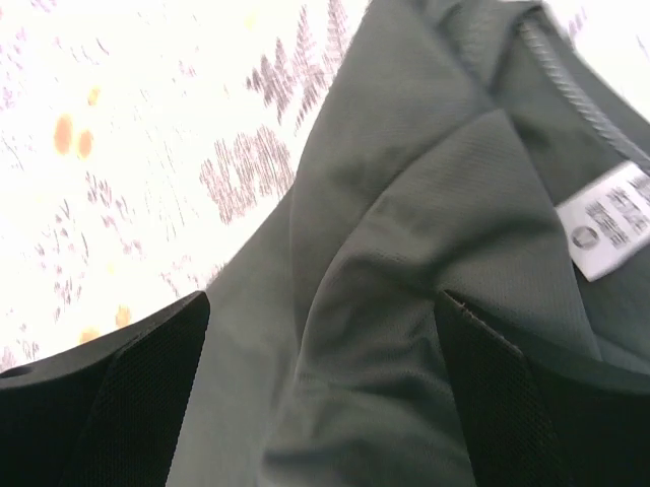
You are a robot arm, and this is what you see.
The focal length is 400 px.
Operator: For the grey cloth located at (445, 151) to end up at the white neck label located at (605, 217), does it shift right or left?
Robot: right
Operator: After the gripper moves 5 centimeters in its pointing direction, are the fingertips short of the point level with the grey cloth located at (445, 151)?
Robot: no
